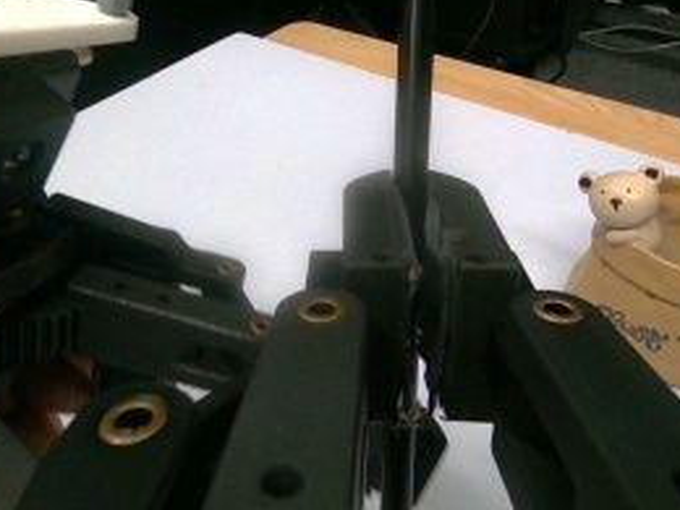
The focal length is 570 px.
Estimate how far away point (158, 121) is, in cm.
52.0
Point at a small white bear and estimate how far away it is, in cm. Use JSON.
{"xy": [621, 192], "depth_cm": 24.1}
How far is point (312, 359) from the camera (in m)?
0.061
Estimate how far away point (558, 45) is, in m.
1.774
